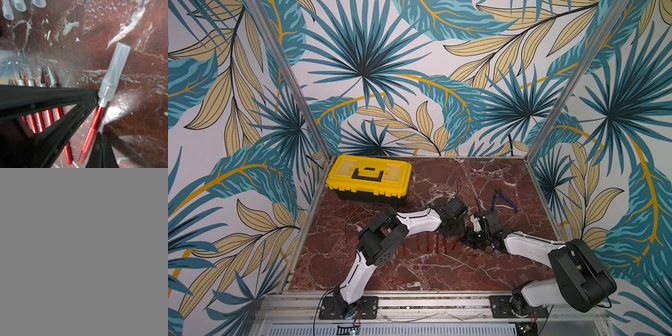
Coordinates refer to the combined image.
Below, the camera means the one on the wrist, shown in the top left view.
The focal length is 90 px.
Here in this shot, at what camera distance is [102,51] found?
78 mm

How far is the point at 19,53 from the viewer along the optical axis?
0.209 metres

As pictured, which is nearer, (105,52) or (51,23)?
(105,52)

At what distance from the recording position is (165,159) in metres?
0.059

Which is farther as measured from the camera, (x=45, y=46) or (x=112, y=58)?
(x=45, y=46)

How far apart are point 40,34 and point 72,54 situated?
66 millimetres

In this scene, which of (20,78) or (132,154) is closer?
(132,154)

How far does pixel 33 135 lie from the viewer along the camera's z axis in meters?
0.090

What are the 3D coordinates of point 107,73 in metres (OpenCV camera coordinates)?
(0.020, -0.008, 0.073)

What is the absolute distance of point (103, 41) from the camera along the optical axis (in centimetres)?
7.6

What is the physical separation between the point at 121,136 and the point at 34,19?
0.173 m

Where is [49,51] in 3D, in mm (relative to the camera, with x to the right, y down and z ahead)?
(-43, -40, 134)

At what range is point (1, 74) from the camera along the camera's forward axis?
1.176ft

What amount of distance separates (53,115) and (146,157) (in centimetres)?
13.8

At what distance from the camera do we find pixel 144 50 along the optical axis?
0.056 metres

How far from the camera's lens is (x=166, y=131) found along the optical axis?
5.6 cm

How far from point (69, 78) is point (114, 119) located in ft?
0.218

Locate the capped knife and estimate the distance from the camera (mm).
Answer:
[92,129], 99 mm
